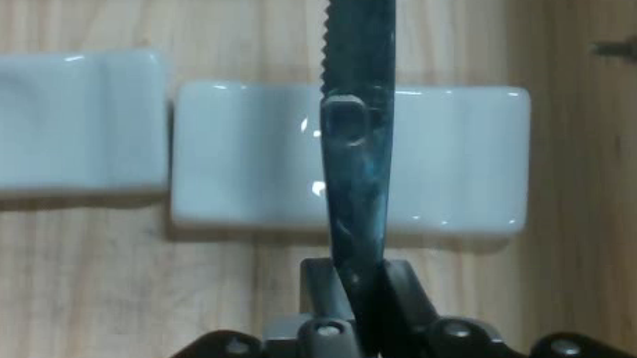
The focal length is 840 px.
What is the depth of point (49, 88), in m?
0.265
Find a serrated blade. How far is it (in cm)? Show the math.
Position in the image: (361, 14)
Edge pixels: (324, 70), (393, 73)
Apparent size = sqrt((393 - 324)^2 + (73 - 70)^2) = 69 px
Real size: about 1.4 cm
Distance = focal length * real size / apparent size = 840 * 1.4 / 69 = 17.0 cm
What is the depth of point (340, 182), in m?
0.175
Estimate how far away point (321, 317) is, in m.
0.147
